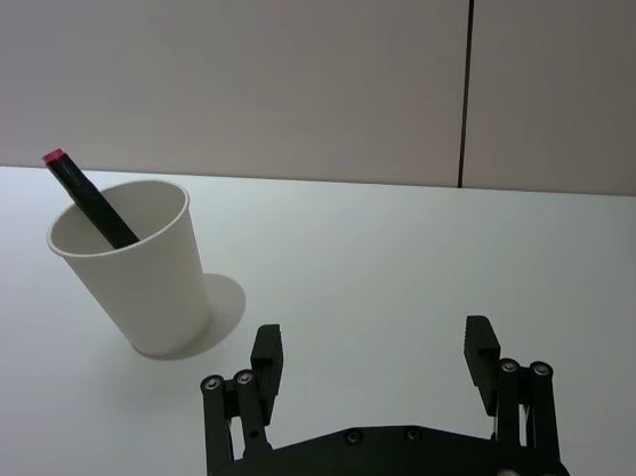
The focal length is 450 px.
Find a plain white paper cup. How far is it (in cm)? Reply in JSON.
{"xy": [149, 287], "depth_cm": 29.2}
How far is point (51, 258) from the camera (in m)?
0.447
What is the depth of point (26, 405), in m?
0.315
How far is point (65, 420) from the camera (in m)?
0.302
